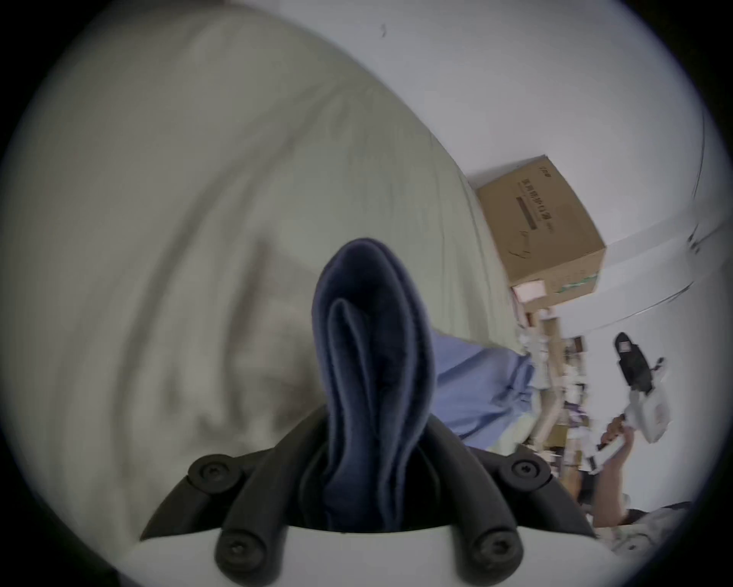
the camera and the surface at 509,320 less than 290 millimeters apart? nope
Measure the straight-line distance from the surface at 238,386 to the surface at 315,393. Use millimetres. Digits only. 52
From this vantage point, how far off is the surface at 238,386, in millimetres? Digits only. 103
